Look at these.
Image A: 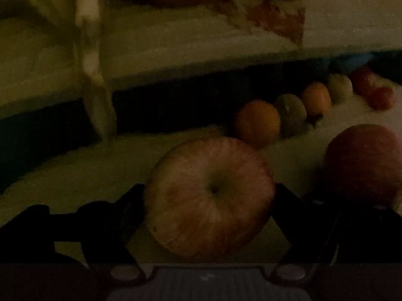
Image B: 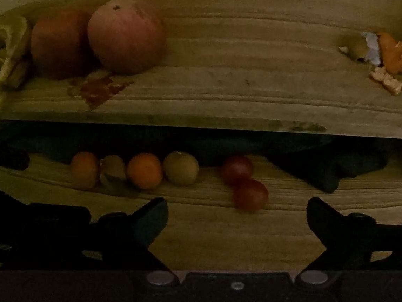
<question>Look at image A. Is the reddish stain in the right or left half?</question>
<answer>Right</answer>
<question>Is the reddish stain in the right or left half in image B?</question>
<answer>Left</answer>
